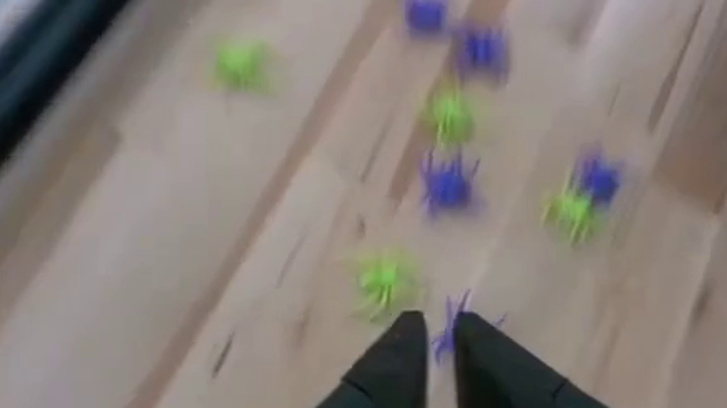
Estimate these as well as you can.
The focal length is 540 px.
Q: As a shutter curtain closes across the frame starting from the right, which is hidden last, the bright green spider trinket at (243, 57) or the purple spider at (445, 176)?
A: the bright green spider trinket
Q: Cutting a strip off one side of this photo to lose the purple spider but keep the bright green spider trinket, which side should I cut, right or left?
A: right
